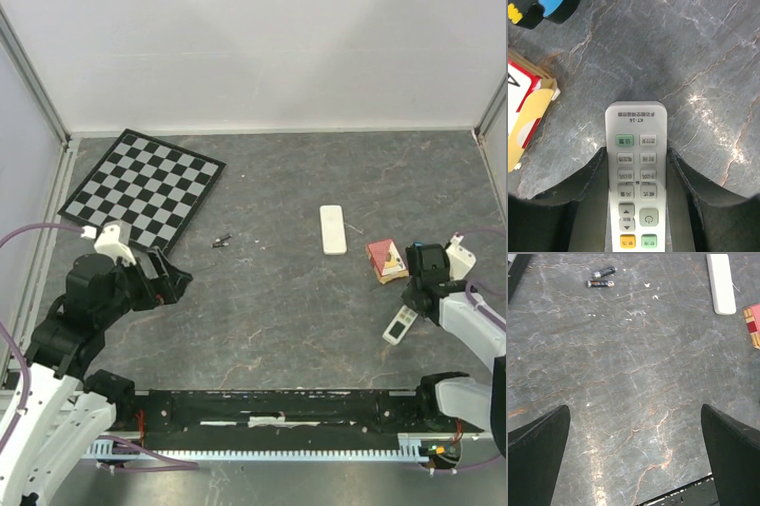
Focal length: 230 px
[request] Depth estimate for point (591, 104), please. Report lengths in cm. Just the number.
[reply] 15.0
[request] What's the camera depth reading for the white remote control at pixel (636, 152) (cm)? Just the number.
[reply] 13.1
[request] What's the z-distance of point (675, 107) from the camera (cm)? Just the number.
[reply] 14.5
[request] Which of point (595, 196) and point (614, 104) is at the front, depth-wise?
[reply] point (595, 196)
